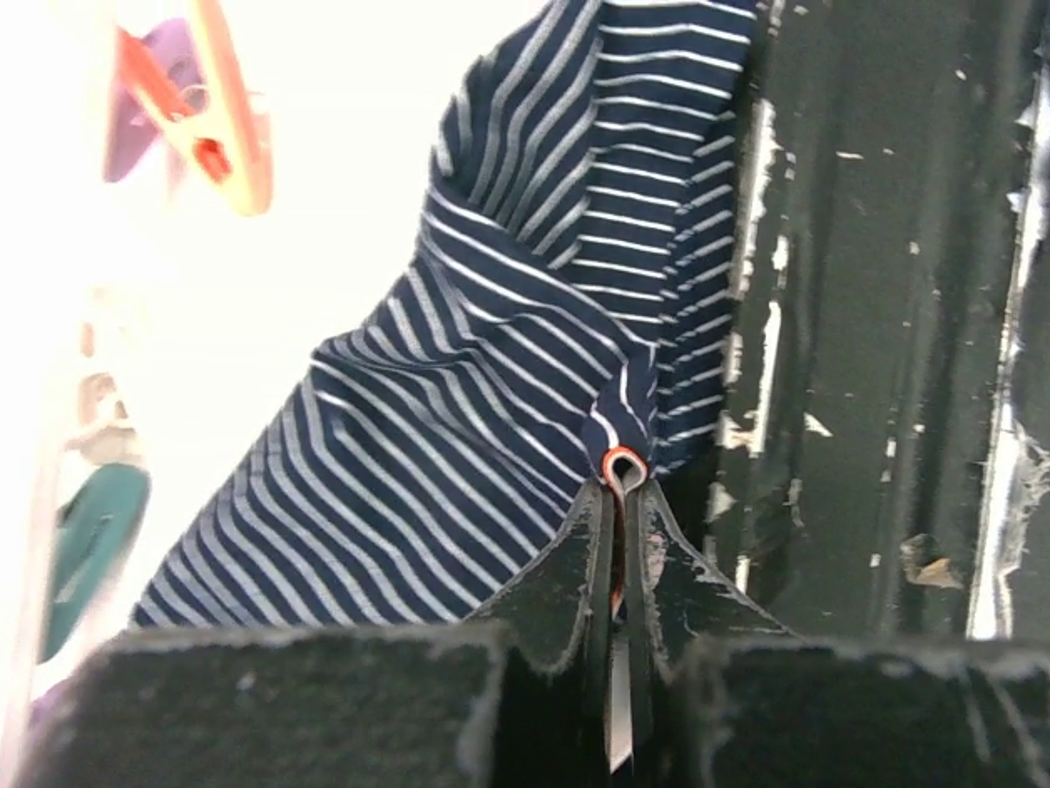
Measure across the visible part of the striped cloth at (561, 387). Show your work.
Real span ≈ 7.7 cm
Edges: (397, 285), (680, 462)
Span in pixels = sqrt((680 - 397)^2 + (462 - 285)^2) = 334 px
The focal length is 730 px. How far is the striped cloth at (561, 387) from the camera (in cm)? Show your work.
Depth = focal length * real span / span in pixels = 730 * 7.7 / 334 = 16.8 cm
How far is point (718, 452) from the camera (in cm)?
17.2
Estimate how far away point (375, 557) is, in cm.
17.2
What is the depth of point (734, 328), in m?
0.171
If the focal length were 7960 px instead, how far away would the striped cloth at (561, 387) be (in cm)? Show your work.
Depth = focal length * real span / span in pixels = 7960 * 7.7 / 334 = 183.5 cm
